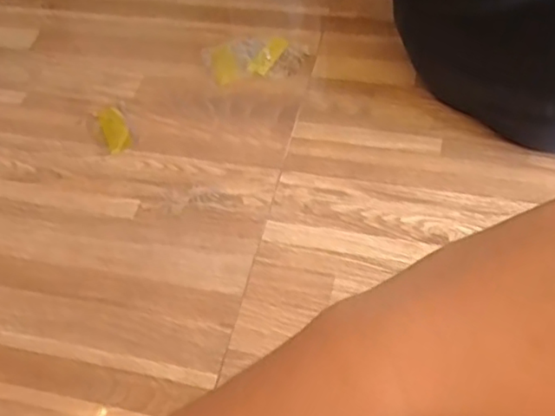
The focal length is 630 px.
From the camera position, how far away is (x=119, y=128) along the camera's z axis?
848 millimetres

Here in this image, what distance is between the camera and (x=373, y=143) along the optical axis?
2.621 ft

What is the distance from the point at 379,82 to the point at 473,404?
70.9 cm

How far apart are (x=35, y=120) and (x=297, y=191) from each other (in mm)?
390

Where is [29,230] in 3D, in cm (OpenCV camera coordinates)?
(-30.4, 2.7, 77.0)

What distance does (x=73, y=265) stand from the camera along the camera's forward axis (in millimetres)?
731

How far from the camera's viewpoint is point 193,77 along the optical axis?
0.894 meters

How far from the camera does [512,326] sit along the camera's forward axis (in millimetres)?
182

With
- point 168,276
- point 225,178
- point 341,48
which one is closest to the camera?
point 168,276

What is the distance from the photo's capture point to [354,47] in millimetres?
894

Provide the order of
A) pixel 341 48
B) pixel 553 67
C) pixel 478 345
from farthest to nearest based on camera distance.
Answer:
1. pixel 341 48
2. pixel 553 67
3. pixel 478 345

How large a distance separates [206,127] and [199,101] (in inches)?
2.02

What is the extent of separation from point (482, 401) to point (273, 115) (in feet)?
2.230

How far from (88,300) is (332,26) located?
0.522 metres

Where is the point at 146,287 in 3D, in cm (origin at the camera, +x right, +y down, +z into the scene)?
(-14.7, 8.9, 70.4)

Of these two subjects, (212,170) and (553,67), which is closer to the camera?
(553,67)

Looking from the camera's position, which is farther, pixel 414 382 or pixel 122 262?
pixel 122 262

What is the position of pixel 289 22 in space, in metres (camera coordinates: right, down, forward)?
(0.018, -0.277, 0.939)

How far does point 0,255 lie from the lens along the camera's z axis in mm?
745

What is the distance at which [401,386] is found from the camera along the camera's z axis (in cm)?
18.8

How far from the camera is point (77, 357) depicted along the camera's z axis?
66.9 cm

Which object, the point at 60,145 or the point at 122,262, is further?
the point at 60,145

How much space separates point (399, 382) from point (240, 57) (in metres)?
0.764
